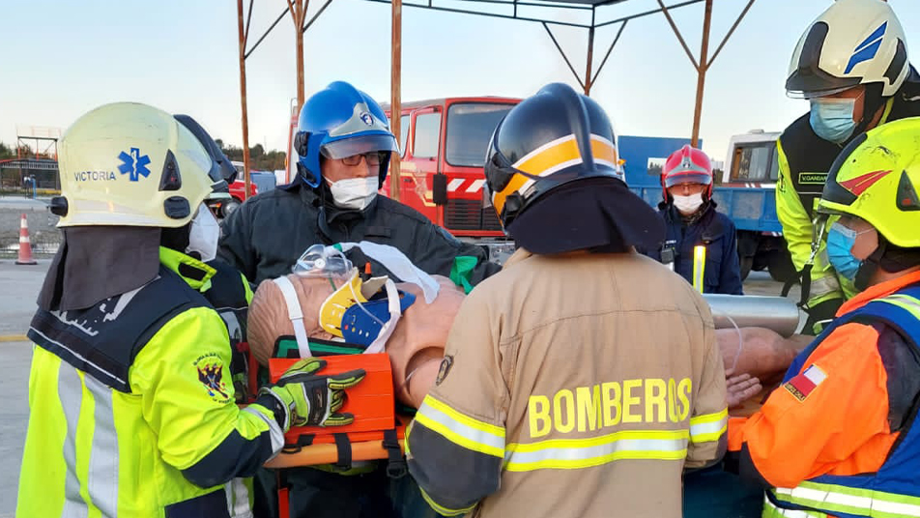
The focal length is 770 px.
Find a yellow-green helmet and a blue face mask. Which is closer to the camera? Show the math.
Yellow-green helmet: pixel (132, 170), depth ≈ 149.0 cm
Blue face mask: pixel (842, 250), depth ≈ 168.5 cm
Compare the depths: 149.0 < 168.5
Answer: yellow-green helmet
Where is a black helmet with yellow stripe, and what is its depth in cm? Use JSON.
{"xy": [564, 178], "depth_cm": 130.4}
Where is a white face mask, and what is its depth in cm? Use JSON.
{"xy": [204, 234], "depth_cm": 165.1}
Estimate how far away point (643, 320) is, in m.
1.304
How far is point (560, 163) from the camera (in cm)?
131.5
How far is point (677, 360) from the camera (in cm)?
133.5
